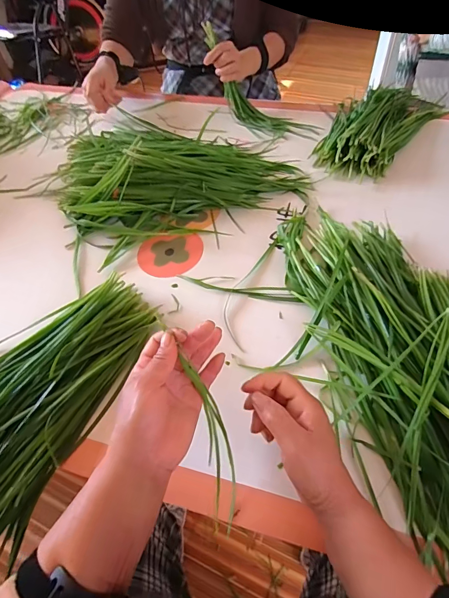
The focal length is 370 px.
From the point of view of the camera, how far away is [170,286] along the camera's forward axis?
500mm

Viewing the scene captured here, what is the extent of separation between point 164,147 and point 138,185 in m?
0.101

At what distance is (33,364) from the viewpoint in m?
0.406

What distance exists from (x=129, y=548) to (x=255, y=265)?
35.3 cm

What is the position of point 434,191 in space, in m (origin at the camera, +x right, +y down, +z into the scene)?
(0.314, -0.160, 0.552)

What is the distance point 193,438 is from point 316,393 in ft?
0.480

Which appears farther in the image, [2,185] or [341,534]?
[2,185]

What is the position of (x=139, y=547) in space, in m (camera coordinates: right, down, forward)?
(-0.063, 0.184, 0.273)

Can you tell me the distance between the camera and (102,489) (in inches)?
10.78

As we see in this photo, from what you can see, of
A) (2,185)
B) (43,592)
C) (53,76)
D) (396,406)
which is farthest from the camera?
(53,76)

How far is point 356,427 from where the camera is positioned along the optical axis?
0.373 metres

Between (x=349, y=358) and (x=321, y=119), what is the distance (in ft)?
1.779

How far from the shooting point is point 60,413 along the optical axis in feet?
1.258

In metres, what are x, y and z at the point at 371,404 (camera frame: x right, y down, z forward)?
(0.152, 0.109, 0.382)

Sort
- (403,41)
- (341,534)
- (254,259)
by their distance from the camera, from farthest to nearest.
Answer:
(403,41)
(254,259)
(341,534)

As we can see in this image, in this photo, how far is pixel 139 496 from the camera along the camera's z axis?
277 millimetres

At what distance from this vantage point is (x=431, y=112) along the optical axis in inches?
27.84

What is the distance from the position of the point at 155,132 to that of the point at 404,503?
708mm

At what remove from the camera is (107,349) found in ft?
1.382

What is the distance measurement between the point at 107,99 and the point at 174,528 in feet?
2.594

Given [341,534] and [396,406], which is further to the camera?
[396,406]

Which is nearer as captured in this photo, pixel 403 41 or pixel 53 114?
pixel 53 114

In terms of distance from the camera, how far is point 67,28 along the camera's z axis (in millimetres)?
2143
